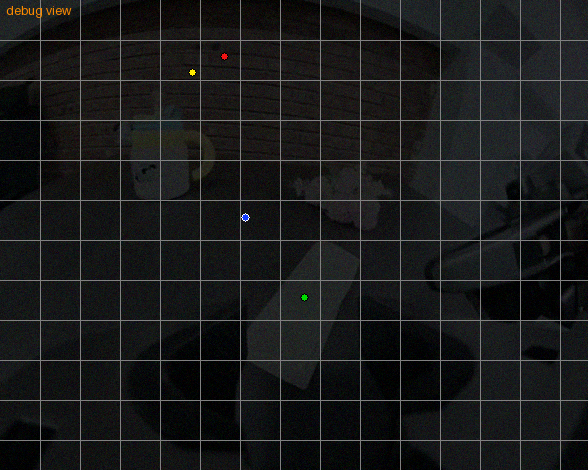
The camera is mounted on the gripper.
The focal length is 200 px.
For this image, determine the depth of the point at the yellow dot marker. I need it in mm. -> 618 millimeters
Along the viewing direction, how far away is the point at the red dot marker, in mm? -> 599 millimeters
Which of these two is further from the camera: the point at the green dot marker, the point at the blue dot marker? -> the point at the blue dot marker
